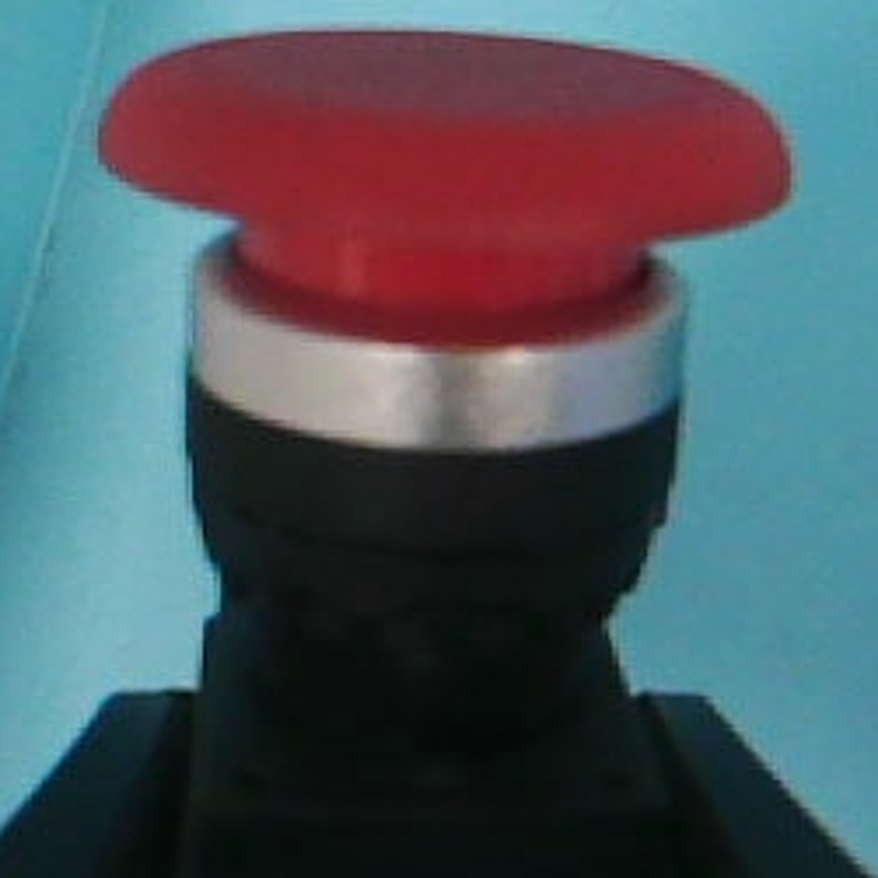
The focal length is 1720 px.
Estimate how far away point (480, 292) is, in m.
0.096
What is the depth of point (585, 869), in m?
0.092
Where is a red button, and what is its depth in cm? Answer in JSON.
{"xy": [407, 173], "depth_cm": 9.1}
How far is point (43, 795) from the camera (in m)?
0.102
